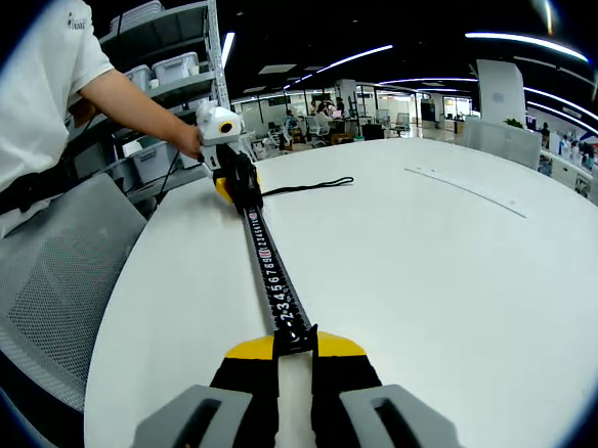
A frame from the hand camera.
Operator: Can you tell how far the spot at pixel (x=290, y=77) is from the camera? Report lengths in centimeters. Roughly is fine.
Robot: Around 515cm
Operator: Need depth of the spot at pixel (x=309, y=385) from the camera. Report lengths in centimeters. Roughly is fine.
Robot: Around 10cm
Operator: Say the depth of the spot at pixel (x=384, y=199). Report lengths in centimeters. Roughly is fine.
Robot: Around 31cm
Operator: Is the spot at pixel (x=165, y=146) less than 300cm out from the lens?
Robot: Yes
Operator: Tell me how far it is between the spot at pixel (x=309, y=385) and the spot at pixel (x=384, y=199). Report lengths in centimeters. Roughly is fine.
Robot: Around 28cm
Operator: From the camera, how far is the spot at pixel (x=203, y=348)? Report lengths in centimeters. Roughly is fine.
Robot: Around 13cm
